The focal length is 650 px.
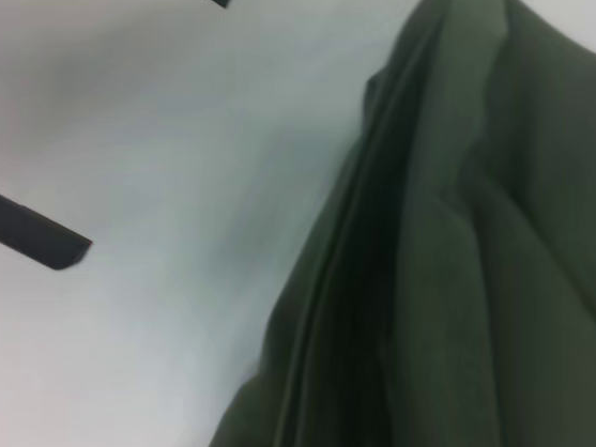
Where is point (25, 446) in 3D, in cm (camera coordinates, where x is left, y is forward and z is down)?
(10.1, 24.2, 8.3)

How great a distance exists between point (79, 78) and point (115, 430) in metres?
0.14

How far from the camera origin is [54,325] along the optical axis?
24.7 centimetres

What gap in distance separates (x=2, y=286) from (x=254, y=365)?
0.10m

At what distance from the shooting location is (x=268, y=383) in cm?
24.7

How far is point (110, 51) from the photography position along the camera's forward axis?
26.2 cm

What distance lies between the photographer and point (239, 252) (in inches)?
10.03

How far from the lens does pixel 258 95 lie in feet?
0.86

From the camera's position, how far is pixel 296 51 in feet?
0.87

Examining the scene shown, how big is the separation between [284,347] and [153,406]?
54mm

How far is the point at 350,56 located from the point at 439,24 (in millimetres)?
39

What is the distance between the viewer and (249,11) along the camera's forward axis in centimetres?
26.7

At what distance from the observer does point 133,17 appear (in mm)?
264

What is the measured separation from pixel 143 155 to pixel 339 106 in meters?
0.08

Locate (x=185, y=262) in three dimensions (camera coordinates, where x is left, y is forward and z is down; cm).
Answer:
(4.4, 25.3, 1.5)

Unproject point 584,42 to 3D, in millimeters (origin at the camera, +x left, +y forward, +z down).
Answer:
(-119, 274, -75)

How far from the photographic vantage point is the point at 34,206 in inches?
9.92

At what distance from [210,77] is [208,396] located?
12.6 centimetres
